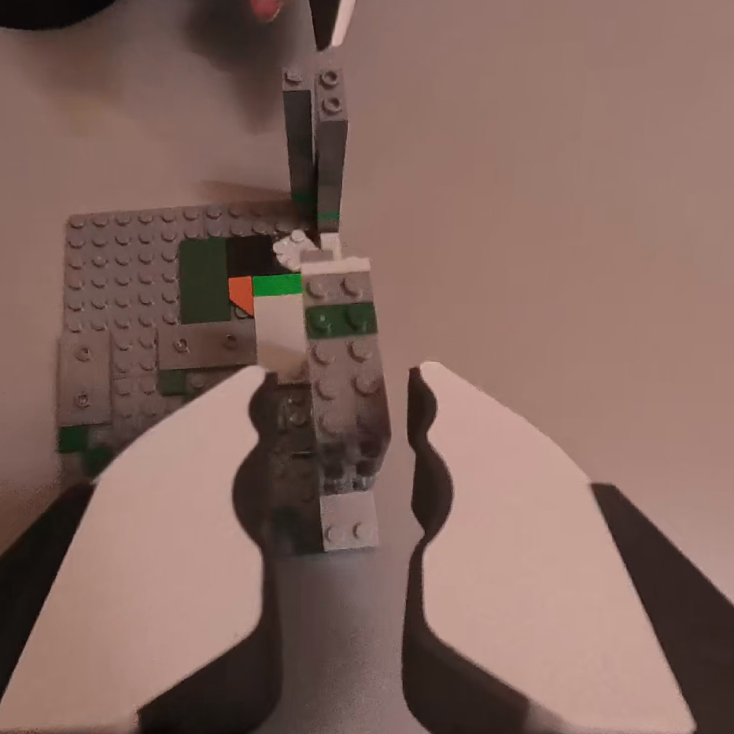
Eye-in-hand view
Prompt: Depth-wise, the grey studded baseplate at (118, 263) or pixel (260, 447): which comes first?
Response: pixel (260, 447)

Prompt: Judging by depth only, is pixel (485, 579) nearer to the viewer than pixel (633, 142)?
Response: yes

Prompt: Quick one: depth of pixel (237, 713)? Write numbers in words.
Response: seven centimetres

